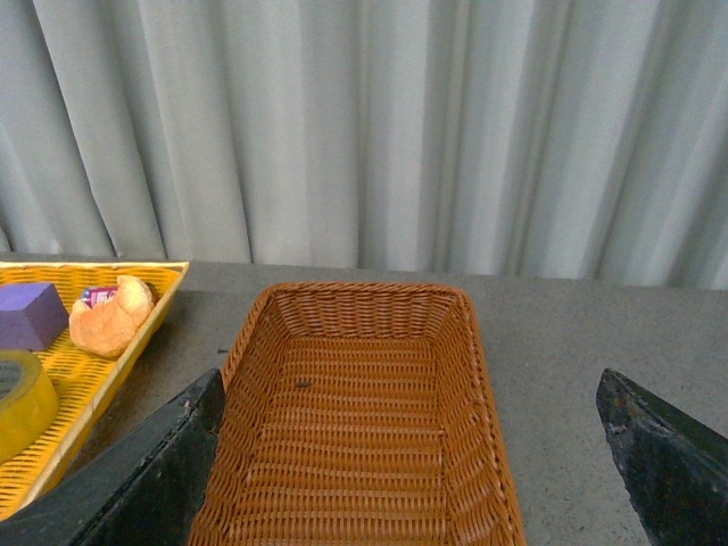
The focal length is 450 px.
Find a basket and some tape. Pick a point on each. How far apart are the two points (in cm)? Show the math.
Basket: at (360, 432), depth ~ 41.9 cm
Tape: at (29, 398), depth ~ 41.0 cm
Gap across the image ~ 30.4 cm
Depth gap = 41.9 - 41.0 = 0.9 cm
Total distance = sqrt(gap across the image**2 + depth gap**2) = sqrt(30.4**2 + 0.9**2) = 30.4 cm
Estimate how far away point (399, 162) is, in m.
0.632
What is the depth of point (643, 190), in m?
0.638
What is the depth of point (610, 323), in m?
0.589
